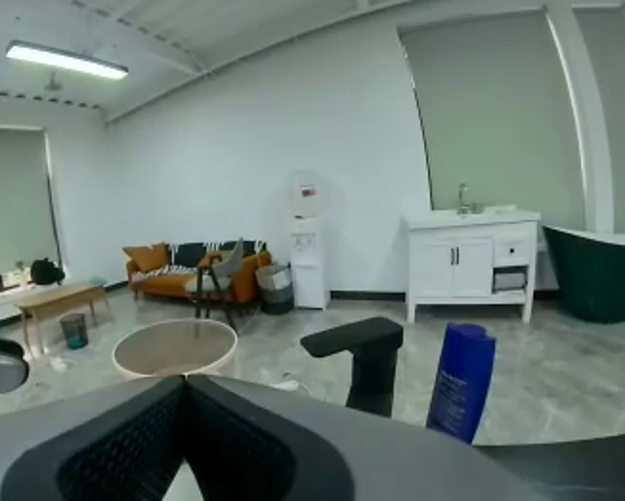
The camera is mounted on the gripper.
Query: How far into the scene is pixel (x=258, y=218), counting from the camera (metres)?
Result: 3.07 m
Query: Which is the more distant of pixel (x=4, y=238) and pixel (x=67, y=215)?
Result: pixel (x=67, y=215)
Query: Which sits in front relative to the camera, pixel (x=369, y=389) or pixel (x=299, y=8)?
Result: pixel (x=369, y=389)
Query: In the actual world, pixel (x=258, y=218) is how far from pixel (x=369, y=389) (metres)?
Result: 2.89 m
